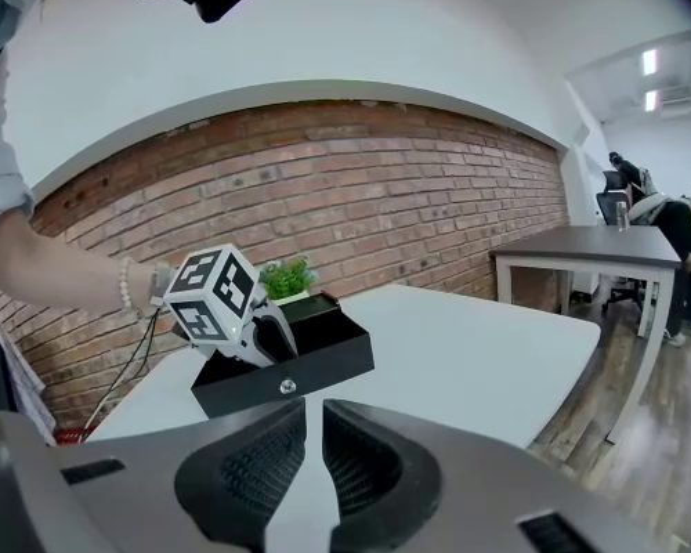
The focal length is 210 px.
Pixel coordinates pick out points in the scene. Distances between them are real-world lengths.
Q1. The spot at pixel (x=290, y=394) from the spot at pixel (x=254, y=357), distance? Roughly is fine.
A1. 8 cm

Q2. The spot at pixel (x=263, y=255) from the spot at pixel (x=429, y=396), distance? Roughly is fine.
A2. 56 cm

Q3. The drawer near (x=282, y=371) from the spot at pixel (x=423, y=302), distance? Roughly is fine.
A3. 41 cm

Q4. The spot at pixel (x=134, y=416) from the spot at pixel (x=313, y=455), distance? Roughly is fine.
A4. 37 cm

